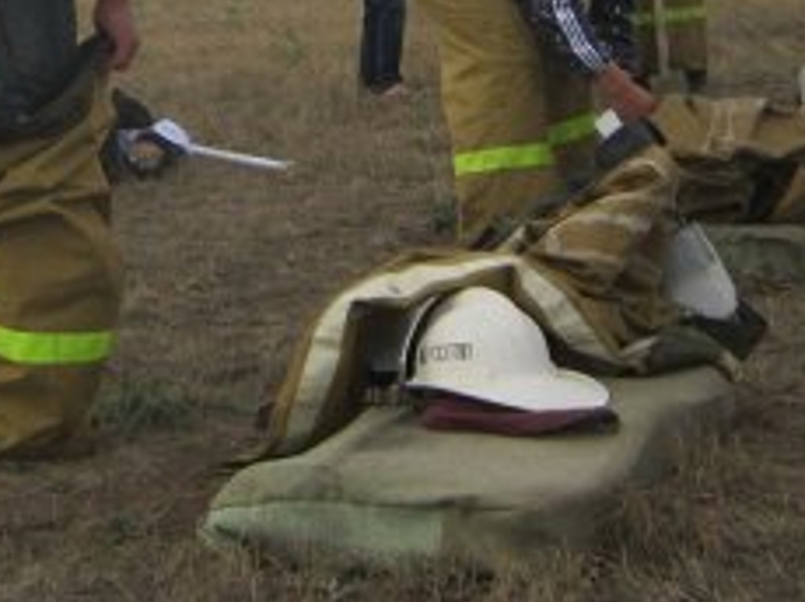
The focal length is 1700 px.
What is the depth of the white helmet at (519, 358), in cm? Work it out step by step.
Opposite edges: (414, 354), (608, 392)
True size ≈ 38.4 cm
Apparent size = √((608 - 414)² + (392 - 354)²) = 198 px
Depth = focal length × true size / apparent size = 1700 × 38.4 / 198 = 329.7 cm
